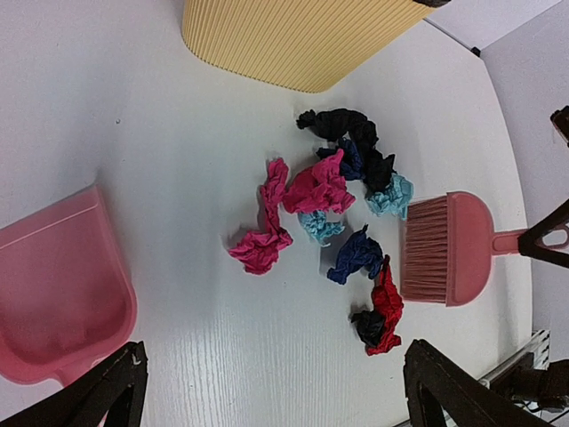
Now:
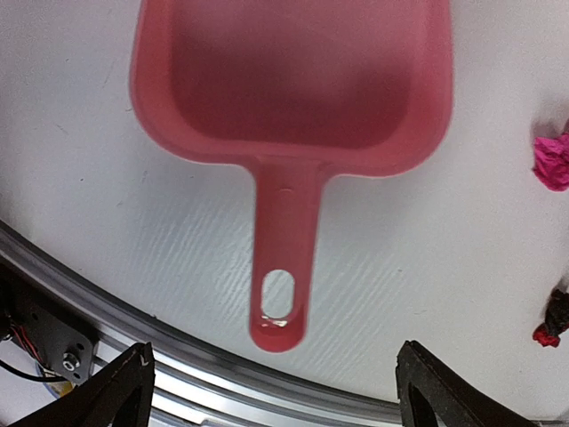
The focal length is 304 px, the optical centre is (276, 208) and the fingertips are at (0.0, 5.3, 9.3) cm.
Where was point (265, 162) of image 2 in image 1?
[63, 370]
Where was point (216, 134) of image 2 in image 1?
[40, 363]
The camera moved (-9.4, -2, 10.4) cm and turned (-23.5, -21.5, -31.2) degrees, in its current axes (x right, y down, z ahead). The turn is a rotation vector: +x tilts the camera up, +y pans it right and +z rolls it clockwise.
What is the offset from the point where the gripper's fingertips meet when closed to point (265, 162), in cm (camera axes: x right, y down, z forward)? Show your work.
In image 1: (63, 370)
Lens distortion: too large to triangulate
Depth ~ 12.0 cm
Right of the camera = (x - centre x) * depth / focal length = (265 - 276) * 12.0 / 304 = -0.4 cm
Down from the camera = (y - centre y) * depth / focal length = (162 - 208) * 12.0 / 304 = -1.8 cm
Offset = (right, down, depth) - fingertips = (-0.4, -1.8, 12.0) - (0.0, 5.3, 9.3) = (-0.4, -7.1, 2.7) cm
Between the fingers? no
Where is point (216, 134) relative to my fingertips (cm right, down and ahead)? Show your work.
In image 1: (40, 363)
Lens distortion: too large to triangulate
Depth ~ 14.1 cm
Right of the camera = (x - centre x) * depth / focal length = (216 - 276) * 14.1 / 304 = -2.8 cm
Down from the camera = (y - centre y) * depth / focal length = (134 - 208) * 14.1 / 304 = -3.4 cm
Offset = (right, down, depth) - fingertips = (-2.8, -3.4, 14.1) - (0.0, 5.3, 9.3) = (-2.8, -8.7, 4.8) cm
Between the fingers? no
